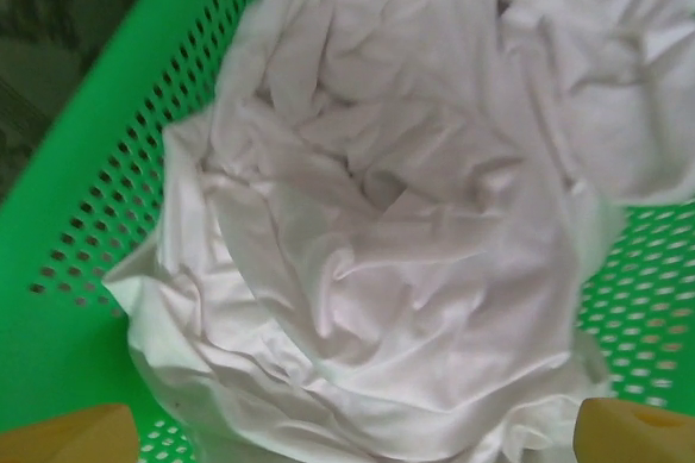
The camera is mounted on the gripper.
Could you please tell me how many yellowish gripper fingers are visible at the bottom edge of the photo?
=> There are two yellowish gripper fingers visible.
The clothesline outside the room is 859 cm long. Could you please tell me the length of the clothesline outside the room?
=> The clothesline outside the room is 859 cm long.
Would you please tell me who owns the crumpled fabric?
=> I'm sorry, but the photo can't show who owns the fabric.
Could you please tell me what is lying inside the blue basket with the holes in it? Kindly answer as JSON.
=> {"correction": "The basket is green, not blue.", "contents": "crumpled white fabric"}
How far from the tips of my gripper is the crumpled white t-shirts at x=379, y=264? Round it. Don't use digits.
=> Nine centimetres.
